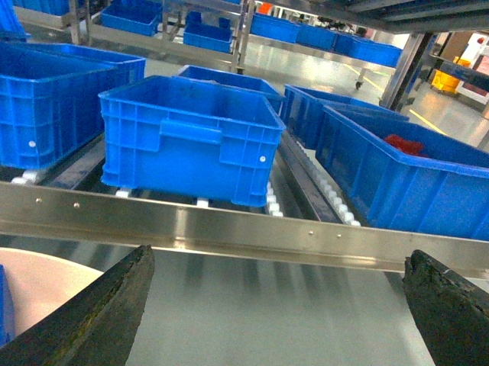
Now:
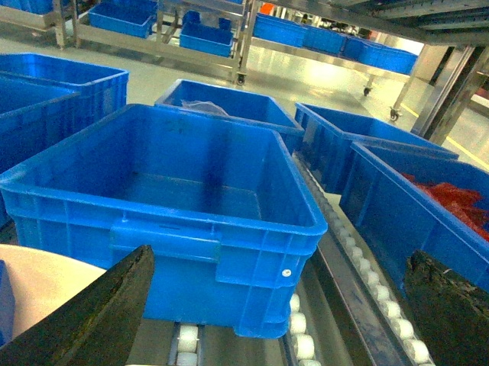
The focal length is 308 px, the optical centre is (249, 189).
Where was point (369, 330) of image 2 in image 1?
[319, 207]
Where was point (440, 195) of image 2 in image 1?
[389, 144]
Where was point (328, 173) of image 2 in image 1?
[307, 133]
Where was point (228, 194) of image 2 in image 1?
hidden
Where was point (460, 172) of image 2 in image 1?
[408, 129]
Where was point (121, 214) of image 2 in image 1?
[166, 116]
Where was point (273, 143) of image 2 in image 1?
[260, 103]
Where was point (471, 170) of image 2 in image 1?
[419, 128]
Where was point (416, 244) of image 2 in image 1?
[358, 163]
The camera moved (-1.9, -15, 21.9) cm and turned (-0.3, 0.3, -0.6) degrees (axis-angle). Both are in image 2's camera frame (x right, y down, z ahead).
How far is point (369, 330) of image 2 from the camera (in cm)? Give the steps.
Match in image 1: (319, 207)
Lens distortion: small
Without the rotation = (319, 207) rotated by (0.3, -0.3, 0.6) degrees = (317, 206)
Disparity in y = 206 − 330 = -124 px
Pixels from centre = 206 − 189 = 17 px
Depth = (focal length × move down − pixels from centre × move ahead) / disparity = (308 × (-15) − 17 × 21.9) / (-124) = (-4620 − 372.3) / (-124) = -4992.3 / (-124) = 40.3 cm
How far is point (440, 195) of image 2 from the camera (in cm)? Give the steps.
Match in image 1: (389, 144)
Lens distortion: small
Without the rotation = (389, 144) rotated by (0.3, -0.3, 0.6) degrees = (388, 144)
Disparity in x = 388 − 440 = -52 px
Pixels from centre = 388 − 249 = 139 px
Depth = (focal length × move right − pixels from centre × move ahead) / disparity = (308 × (-1.9) − 139 × 21.9) / (-52) = (-585.2 − 3044.1) / (-52) = -3629.3 / (-52) = 69.8 cm
